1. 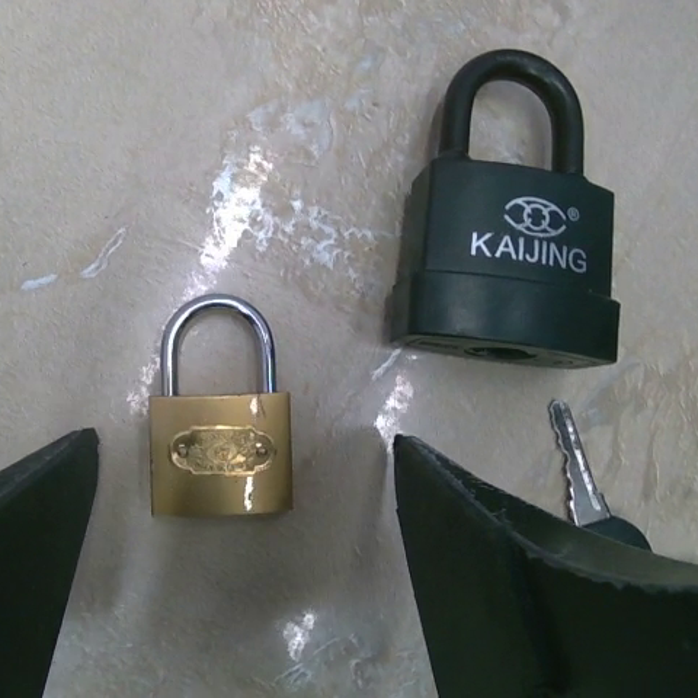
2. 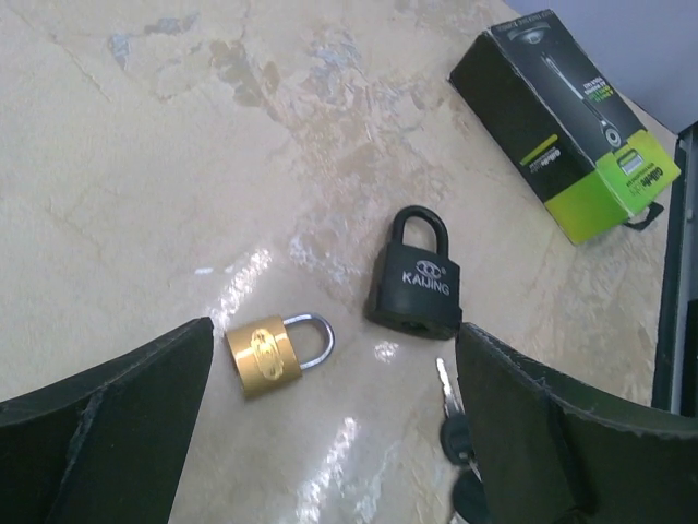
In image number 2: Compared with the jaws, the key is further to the right in the image.
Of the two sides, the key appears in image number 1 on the right.
